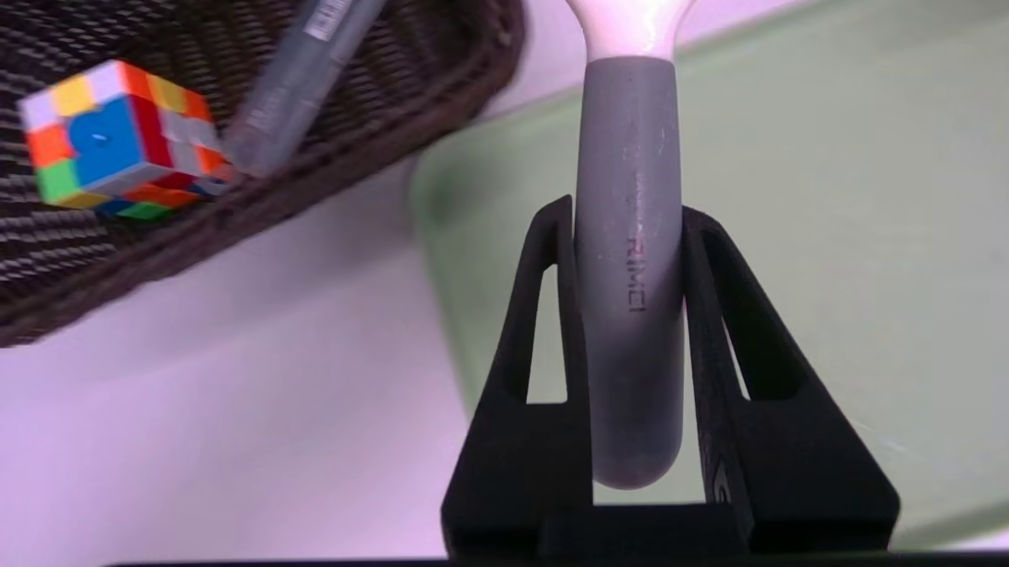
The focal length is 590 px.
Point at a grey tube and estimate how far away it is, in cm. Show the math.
Position in the image: (305, 66)
Edges: (274, 54), (331, 89)
Apparent span = √((331 - 274)² + (89 - 54)²) = 67 px
Actual span ≈ 3.4 cm
Distance from the camera = focal length · actual span / apparent span = 590 · 3.4 / 67 = 29.9 cm
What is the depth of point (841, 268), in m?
0.29
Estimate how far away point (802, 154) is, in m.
0.30
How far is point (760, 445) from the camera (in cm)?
6.3
